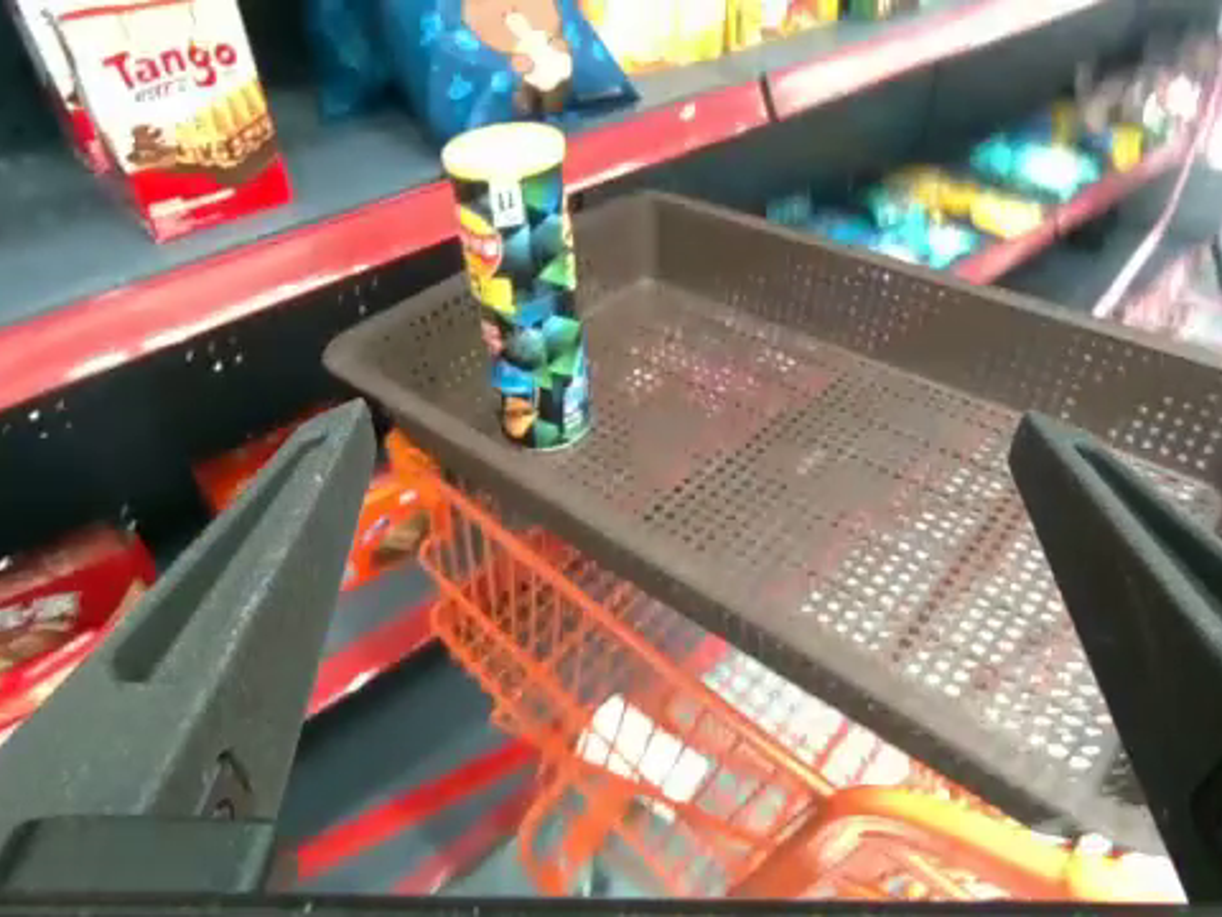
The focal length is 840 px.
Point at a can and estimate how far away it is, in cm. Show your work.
Pixel: (538, 380)
Edge pixels: (475, 292), (573, 282)
Span in pixels = √((573 − 475)² + (292 − 282)²) = 99 px
True span ≈ 5.8 cm
Distance from the camera = focal length × true span ÷ span in pixels = 840 × 5.8 ÷ 99 = 49.2 cm
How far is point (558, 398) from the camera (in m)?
0.545
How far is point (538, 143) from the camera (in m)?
0.455
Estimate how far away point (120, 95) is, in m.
0.507
